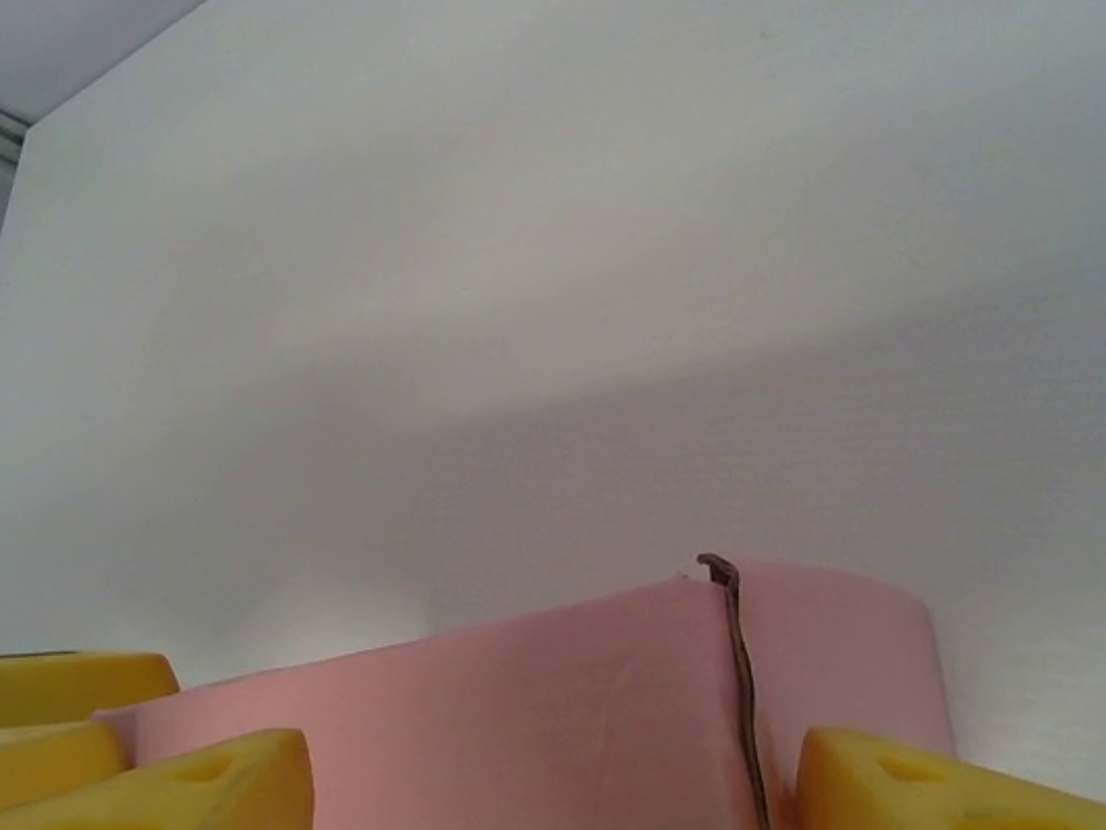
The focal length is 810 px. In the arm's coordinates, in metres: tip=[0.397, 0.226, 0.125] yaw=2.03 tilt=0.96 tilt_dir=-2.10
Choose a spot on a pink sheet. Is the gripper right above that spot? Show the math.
Pink sheet: pixel (534, 777)
Where the gripper would land: (600, 758)
Gap right in the picture ≈ -0.011 m
Gap up in the picture ≈ -0.004 m
Picture right, in the arm's axes = (cos(yaw), sin(yaw)) = (cos(2.03), sin(2.03)) = (-0.443, 0.896)
Picture up, in the arm's axes = (-sin(yaw), cos(yaw)) = (-0.896, -0.443)
Move = gap right × picture right + gap up × picture up = -0.011 × (-0.443, 0.896) + (-0.004) × (-0.896, -0.443) = (0.008, -0.008) m
Goal = tip + move = (0.397, 0.226) + (0.008, -0.008) = (0.405, 0.218) m
Distance to move = √(0.008² + (-0.008)²) = 0.011 m
Lined up (within 0.02 m)? 0.011 < 0.02, so yes
